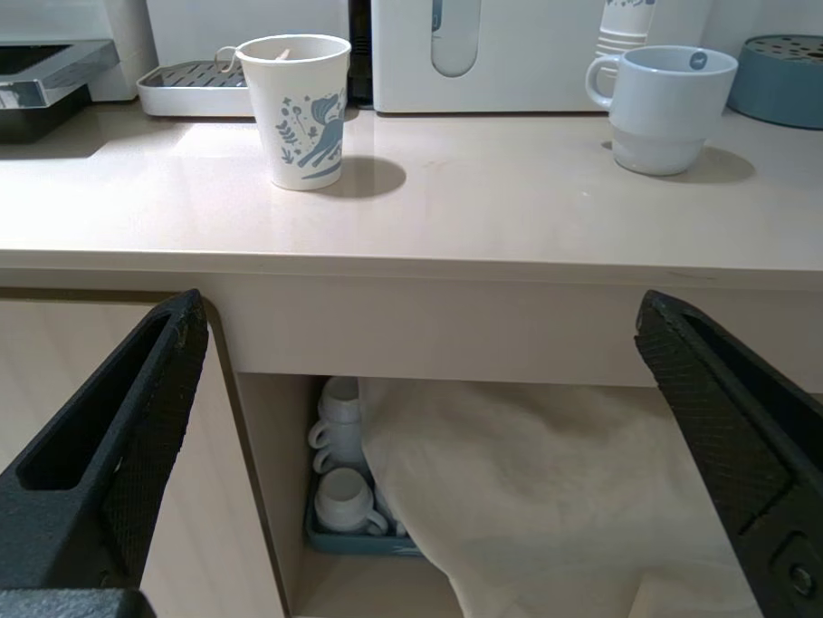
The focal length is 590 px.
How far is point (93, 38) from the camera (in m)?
0.54
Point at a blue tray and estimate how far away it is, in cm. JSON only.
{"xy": [343, 545], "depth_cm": 72.1}
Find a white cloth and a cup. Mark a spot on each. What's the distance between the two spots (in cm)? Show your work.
White cloth: at (537, 477), depth ≈ 64.7 cm
Cup: at (665, 101), depth ≈ 39.7 cm
Gap across the image ≈ 31.8 cm
Depth gap = 64.7 - 39.7 = 25.0 cm
Straight-line distance = sqrt(gap across the image^2 + depth gap^2) = sqrt(31.8^2 + 25.0^2) = 40.5 cm
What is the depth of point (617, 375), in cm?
40.3
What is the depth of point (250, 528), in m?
0.53
